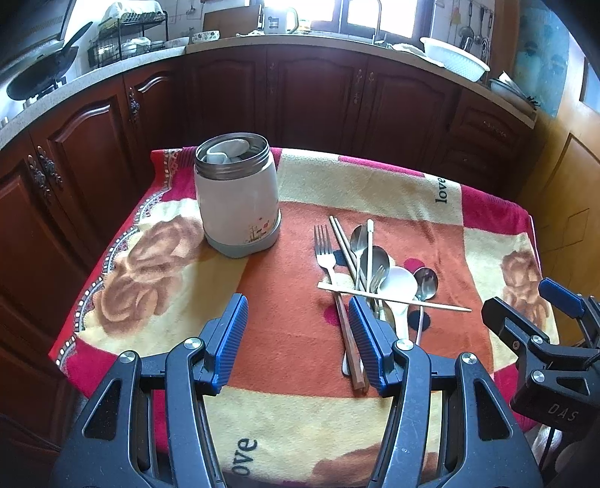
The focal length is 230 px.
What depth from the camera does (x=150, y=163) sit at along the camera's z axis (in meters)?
0.782

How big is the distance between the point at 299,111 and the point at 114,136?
2.492 ft

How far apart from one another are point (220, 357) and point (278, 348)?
6.17 inches

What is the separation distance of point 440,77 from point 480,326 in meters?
0.942

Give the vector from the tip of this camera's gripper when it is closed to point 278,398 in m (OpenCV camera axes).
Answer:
(-0.018, 0.108, 0.052)

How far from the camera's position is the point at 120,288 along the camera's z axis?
24.2cm

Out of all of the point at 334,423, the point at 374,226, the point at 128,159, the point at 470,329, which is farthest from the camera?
the point at 128,159

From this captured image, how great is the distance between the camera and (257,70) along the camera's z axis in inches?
29.96

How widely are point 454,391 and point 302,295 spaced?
0.206 meters

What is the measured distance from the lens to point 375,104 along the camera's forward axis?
31.47 inches

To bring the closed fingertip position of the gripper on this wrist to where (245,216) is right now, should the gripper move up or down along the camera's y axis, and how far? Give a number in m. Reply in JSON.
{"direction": "up", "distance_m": 0.067}

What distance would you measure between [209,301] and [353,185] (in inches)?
10.67

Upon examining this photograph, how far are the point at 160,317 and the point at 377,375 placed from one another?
0.243 meters

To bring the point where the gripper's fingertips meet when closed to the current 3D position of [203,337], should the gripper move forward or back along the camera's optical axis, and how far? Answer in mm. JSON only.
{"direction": "back", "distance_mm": 47}

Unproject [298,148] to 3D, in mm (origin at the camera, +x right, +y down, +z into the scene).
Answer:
(6, -466, 1041)

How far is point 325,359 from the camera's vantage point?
0.694 ft

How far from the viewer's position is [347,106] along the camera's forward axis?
837 mm

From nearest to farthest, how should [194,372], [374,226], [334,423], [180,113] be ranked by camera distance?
[194,372] → [334,423] → [374,226] → [180,113]

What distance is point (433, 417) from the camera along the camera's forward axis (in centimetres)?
16.2

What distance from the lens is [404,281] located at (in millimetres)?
265

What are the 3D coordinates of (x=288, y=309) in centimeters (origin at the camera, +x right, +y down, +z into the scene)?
(-0.9, 6.9, 24.7)

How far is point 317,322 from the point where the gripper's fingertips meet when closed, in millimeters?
120

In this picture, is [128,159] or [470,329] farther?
[128,159]

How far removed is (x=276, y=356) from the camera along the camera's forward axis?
212mm

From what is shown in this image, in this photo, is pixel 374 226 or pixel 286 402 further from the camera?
pixel 374 226

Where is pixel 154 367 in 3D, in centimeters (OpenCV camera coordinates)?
(-5.4, 4.6, 6.7)

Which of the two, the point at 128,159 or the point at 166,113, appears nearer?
the point at 128,159
